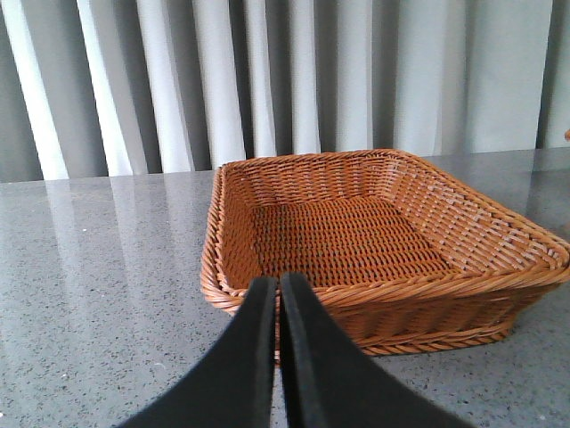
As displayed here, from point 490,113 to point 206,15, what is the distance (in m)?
0.490

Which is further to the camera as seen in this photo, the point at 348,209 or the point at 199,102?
the point at 199,102

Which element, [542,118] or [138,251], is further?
[542,118]

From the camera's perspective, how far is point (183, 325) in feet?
1.091

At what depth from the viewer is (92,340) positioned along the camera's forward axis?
1.054 ft

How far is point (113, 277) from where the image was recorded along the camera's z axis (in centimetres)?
40.9

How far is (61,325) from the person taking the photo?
34.0 cm

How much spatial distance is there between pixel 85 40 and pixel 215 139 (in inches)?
9.74

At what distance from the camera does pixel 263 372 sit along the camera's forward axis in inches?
2.77

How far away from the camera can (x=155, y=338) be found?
320mm

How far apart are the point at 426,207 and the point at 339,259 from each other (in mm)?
113

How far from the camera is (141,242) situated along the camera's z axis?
18.86 inches

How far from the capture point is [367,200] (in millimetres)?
532

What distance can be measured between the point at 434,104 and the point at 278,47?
272 millimetres

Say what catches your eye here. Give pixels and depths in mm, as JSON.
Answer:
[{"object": "brown wicker basket", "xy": [227, 223], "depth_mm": 372}]

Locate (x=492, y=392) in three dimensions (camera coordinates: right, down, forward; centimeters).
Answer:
(12.0, 11.4, 25.7)

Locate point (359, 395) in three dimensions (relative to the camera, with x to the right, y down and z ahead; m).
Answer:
(0.011, 0.028, 0.063)

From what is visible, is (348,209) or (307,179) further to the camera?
(307,179)
